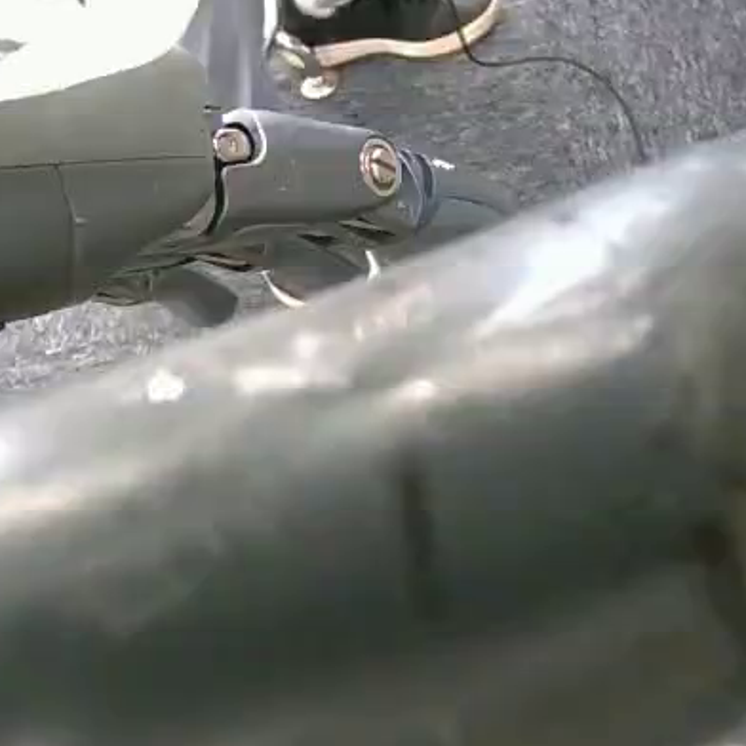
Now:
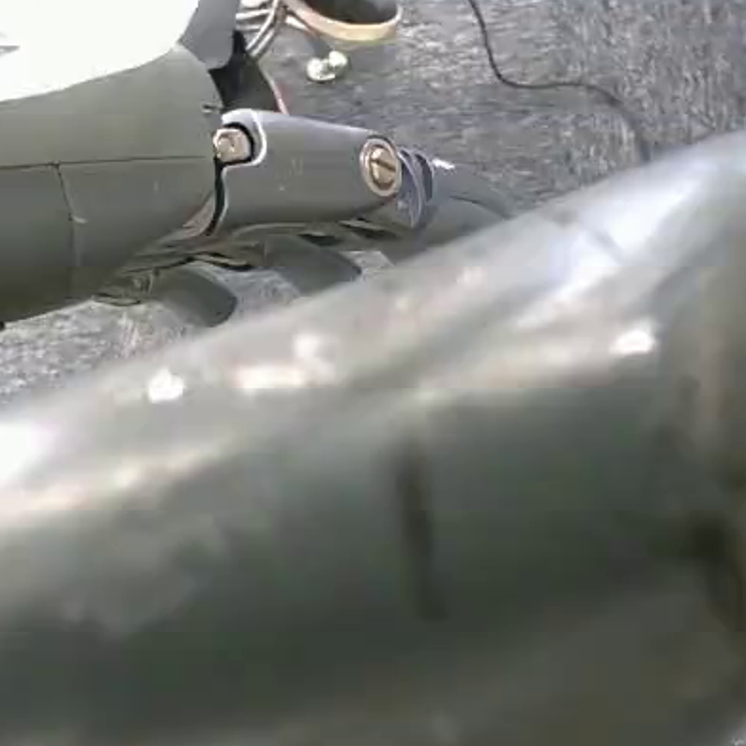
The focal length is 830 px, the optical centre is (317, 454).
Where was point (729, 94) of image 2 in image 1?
[723, 73]
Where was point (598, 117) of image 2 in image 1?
[594, 107]
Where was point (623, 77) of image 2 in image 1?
[615, 67]
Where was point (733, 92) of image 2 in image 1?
[726, 70]
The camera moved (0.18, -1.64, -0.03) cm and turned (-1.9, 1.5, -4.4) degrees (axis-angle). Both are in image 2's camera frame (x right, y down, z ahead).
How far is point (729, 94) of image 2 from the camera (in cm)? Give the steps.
Same point in image 1: (723, 73)
Lens distortion: small
With the camera's turn undone = (723, 73) rotated by (1.9, -1.5, 4.4) degrees = (731, 76)
Shift in y = 76 − 94 = -18 px
Pixels from centre = 76 − 454 = -378 px
Depth = (focal length × move down − pixels from centre × move ahead) / shift = (830 × (-1.64) − (-378) × (-0.03)) / (-18) = (-1361.2 − 11.34) / (-18) = -1372.54 / (-18) = 76.3 cm
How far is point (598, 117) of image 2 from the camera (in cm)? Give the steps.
Same point in image 1: (594, 107)
Lens distortion: small
With the camera's turn undone = (594, 107) rotated by (1.9, -1.5, 4.4) degrees = (601, 99)
Shift in y = 99 − 117 = -18 px
Pixels from centre = 99 − 454 = -355 px
Depth = (focal length × move down − pixels from centre × move ahead) / shift = (830 × (-1.64) − (-355) × (-0.03)) / (-18) = (-1361.2 − 10.65) / (-18) = -1371.85 / (-18) = 76.2 cm
